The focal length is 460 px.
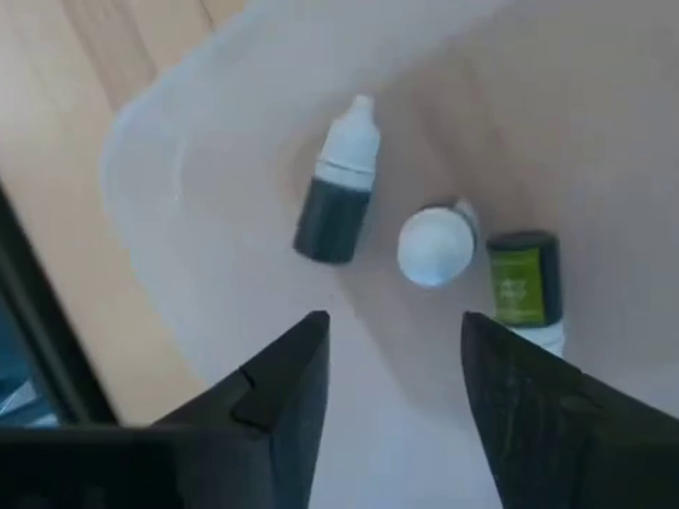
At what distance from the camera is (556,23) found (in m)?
0.12

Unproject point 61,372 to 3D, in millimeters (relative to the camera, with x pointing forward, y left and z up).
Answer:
(197, 117, -50)

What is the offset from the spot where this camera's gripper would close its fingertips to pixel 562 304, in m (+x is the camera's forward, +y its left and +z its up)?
(0.017, -0.048, 0.004)

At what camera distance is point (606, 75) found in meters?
0.12

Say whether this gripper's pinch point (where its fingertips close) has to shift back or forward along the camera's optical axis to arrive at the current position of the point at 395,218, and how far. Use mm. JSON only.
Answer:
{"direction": "forward", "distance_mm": 32}

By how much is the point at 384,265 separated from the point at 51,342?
14.7 cm

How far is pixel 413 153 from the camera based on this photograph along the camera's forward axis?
0.14 m

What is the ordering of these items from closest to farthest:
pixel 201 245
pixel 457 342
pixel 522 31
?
pixel 522 31
pixel 457 342
pixel 201 245

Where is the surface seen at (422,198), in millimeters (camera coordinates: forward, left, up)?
(137, -25, 17)

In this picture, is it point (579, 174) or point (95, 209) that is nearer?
point (579, 174)

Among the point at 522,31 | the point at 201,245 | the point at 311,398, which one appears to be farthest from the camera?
the point at 201,245

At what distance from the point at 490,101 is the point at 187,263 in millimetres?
116

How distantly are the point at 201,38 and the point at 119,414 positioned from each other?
154 mm

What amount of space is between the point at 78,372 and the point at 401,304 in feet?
0.47

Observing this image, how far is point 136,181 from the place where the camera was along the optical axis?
16.9 centimetres

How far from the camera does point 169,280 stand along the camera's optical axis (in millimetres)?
174

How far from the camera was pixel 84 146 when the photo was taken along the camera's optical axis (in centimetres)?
17.3

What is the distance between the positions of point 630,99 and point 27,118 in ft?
0.67

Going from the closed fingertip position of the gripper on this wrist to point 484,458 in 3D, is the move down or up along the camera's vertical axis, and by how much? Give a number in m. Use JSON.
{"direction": "down", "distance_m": 0.048}

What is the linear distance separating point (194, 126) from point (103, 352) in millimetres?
103

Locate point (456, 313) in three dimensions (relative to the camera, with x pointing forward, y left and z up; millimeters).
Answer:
(141, -36, -18)

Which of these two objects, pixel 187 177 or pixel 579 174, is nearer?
pixel 579 174

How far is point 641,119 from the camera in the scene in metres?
0.11

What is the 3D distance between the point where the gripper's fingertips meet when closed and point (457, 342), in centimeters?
4.2

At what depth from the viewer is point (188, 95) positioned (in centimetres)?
15.5

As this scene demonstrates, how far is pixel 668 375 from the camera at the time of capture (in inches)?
4.93

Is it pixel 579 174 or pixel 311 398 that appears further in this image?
pixel 579 174
